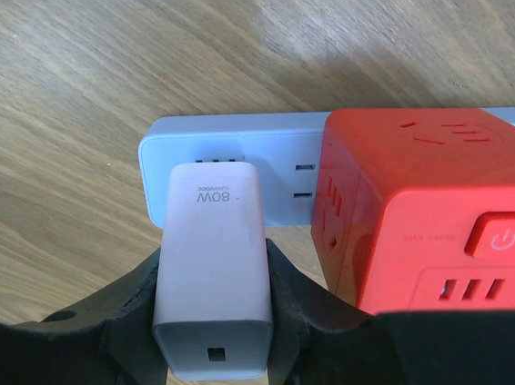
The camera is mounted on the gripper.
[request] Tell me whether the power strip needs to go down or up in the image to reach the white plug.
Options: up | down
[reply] down
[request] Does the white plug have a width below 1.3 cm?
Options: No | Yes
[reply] No
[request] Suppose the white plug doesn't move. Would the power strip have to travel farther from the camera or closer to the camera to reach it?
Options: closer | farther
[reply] closer
